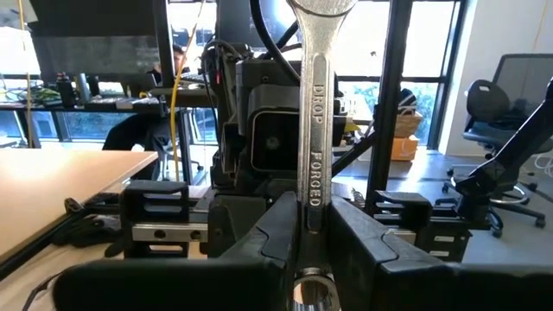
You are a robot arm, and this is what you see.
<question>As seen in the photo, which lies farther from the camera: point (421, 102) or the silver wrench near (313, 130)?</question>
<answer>point (421, 102)</answer>
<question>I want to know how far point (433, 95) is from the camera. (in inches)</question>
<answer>roughly 125.6 in</answer>
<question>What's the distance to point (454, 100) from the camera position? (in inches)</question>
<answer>roughly 114.1 in</answer>
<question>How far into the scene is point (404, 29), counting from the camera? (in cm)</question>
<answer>roughly 53.9 cm</answer>
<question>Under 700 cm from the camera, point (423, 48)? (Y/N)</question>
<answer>Y</answer>
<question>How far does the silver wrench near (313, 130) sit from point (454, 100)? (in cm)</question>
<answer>roughly 340.1 cm</answer>
